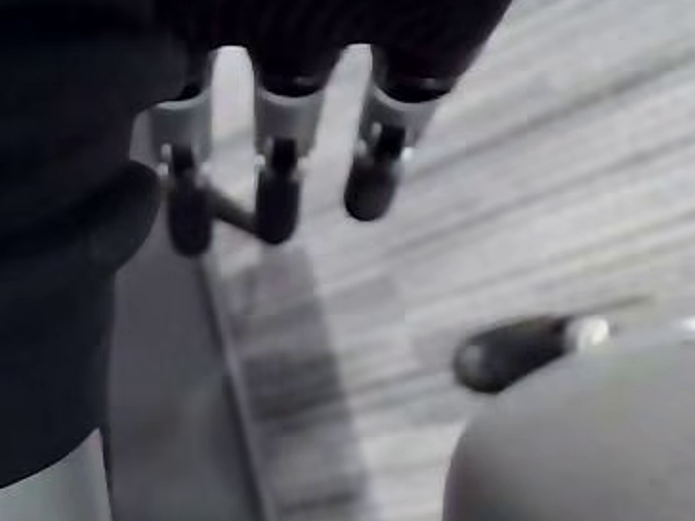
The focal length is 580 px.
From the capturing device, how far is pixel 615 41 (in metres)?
0.61

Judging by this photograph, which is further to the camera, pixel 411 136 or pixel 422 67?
pixel 411 136

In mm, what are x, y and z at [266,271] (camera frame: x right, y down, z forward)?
(-108, 14, 748)

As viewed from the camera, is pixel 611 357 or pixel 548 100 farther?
pixel 548 100

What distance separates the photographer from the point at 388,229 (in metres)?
0.69

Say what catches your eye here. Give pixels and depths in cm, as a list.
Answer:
- floor [665,75]: 59.1 cm

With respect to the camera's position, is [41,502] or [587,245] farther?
[587,245]

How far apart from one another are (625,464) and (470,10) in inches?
4.42

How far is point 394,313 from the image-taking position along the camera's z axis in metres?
0.67

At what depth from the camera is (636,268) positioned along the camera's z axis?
0.59 m

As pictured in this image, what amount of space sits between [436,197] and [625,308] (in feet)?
0.71

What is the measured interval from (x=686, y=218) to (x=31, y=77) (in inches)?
24.65

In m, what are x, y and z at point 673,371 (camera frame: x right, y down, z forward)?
(0.089, 0.031, 0.173)

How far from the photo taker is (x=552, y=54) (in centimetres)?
64.0

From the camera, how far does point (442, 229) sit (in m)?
0.67

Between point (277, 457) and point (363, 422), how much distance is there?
0.13 m

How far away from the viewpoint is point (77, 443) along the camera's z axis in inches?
2.76

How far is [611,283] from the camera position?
0.59 m
